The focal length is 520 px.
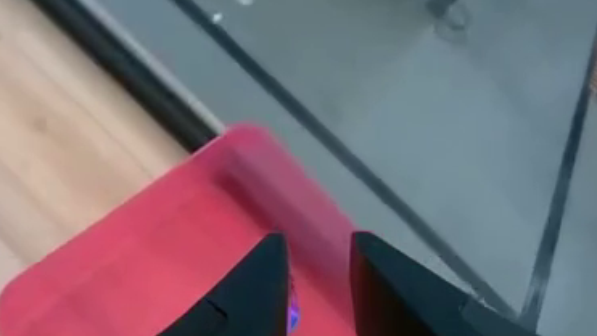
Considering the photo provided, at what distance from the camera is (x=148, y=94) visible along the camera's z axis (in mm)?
362

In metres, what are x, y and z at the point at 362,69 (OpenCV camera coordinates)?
(0.239, -0.370, 1.974)

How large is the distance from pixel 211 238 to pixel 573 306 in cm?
193.6

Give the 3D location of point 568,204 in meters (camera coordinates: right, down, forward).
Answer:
(1.132, 0.155, 2.235)

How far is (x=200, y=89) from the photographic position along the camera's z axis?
1530 millimetres

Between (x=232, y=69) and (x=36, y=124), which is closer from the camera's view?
(x=36, y=124)

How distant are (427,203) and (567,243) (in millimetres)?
712

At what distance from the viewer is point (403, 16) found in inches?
91.29

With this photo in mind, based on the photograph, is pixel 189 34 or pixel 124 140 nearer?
pixel 124 140

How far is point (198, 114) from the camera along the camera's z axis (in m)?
0.369

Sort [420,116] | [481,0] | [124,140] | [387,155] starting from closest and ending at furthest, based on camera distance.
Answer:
[124,140] → [387,155] → [420,116] → [481,0]

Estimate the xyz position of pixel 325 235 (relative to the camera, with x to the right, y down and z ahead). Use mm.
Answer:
(17, 43, 337)

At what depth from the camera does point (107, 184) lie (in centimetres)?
32.7

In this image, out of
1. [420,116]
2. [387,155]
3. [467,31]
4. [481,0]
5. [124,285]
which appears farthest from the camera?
[481,0]

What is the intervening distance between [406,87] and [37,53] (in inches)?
72.31

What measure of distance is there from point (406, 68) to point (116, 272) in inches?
77.27

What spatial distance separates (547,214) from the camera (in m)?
2.123

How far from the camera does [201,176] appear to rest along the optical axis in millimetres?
342

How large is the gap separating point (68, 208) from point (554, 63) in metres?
3.047

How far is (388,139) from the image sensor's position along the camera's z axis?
6.068 ft

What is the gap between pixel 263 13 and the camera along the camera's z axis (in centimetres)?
184.5

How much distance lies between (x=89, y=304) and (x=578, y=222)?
231.8cm

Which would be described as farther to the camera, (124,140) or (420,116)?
(420,116)
